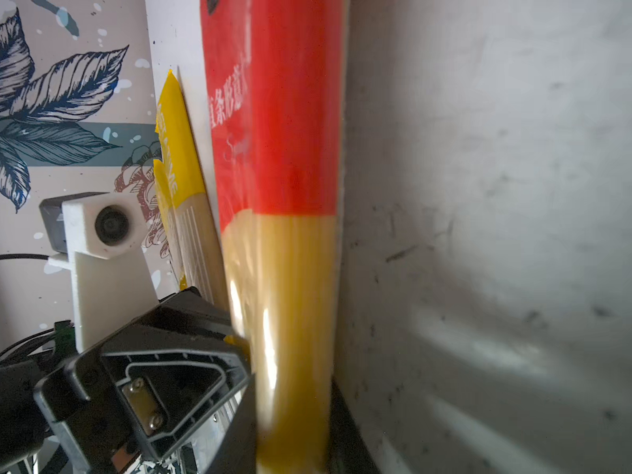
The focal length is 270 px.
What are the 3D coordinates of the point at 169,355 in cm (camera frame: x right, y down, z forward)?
(-7.3, 5.5, 12.6)

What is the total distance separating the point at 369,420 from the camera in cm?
10.0

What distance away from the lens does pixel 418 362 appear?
0.260 feet

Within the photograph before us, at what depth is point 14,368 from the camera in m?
0.158

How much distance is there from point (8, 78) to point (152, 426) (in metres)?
0.660

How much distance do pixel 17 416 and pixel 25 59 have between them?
23.82 inches

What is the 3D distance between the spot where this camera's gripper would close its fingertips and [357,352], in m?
0.027

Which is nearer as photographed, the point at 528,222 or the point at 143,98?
the point at 528,222

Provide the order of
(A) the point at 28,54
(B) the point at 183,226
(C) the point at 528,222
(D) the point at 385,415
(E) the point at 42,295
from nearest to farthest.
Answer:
(C) the point at 528,222 → (D) the point at 385,415 → (B) the point at 183,226 → (A) the point at 28,54 → (E) the point at 42,295

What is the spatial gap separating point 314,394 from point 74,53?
71.5 cm

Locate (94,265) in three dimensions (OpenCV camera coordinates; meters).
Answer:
(-0.122, 0.015, 0.136)

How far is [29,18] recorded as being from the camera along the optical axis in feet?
1.385

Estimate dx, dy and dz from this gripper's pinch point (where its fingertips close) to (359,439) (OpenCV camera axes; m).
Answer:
(0.020, -0.003, -0.028)

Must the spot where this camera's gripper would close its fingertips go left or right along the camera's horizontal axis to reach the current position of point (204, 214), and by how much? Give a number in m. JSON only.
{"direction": "left", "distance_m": 0.096}

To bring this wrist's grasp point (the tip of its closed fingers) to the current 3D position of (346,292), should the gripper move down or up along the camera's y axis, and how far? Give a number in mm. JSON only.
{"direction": "up", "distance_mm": 30}

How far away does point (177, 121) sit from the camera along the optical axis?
0.270 m

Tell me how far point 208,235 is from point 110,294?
101 mm

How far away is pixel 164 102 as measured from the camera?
28.1cm

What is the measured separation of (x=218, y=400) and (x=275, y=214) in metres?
0.109

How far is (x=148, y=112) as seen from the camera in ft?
1.829

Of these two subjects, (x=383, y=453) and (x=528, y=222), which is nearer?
(x=528, y=222)

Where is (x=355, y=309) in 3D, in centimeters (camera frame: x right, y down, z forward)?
(1.4, 2.4, 9.8)

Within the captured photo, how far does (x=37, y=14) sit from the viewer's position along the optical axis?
426mm

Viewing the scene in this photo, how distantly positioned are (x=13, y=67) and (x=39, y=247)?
0.321 meters

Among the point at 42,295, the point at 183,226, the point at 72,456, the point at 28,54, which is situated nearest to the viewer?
the point at 72,456

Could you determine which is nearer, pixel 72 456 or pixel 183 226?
pixel 72 456

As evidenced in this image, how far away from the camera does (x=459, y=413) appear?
0.234ft
